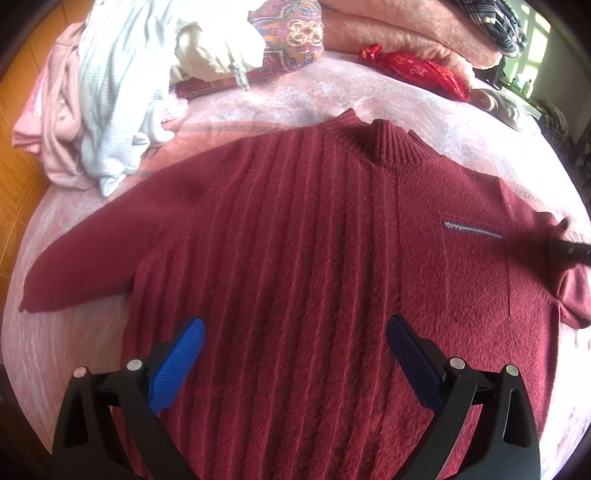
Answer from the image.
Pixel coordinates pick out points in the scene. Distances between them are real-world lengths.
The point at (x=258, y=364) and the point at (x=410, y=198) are 20 centimeters apart.
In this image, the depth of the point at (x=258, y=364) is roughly 15 centimeters.
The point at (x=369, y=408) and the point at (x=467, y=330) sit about 11 centimeters from each other.
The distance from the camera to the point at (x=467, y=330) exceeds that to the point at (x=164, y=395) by 8 centimeters.
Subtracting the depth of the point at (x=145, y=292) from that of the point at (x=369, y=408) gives -4 centimeters.
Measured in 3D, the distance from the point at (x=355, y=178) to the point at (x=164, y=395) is 23 centimeters.
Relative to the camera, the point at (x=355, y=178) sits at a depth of 22 centimeters.
